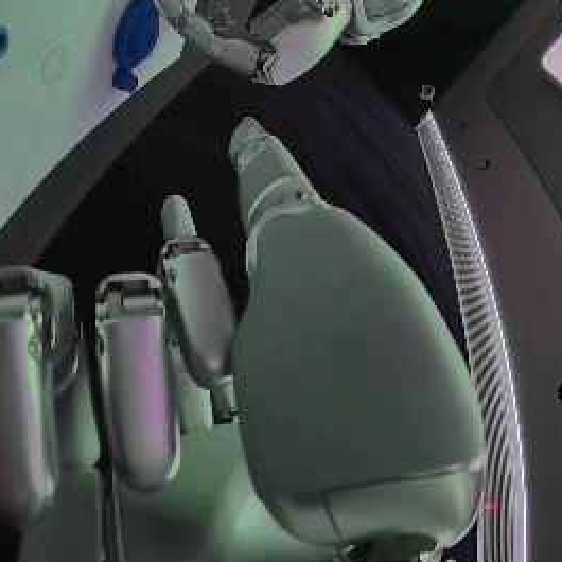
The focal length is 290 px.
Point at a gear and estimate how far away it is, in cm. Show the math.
Location: (138, 32)
Endpoints: (121, 64), (152, 1)
Size in the image = √((152 − 121)² + (64 − 1)²) = 70 px
Actual size ≈ 5.5 cm
Depth = focal length × actual size / size in the image = 290 × 5.5 / 70 = 22.8 cm
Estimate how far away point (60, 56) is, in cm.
15.9
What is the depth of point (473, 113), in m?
2.086
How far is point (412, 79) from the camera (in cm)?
252.2
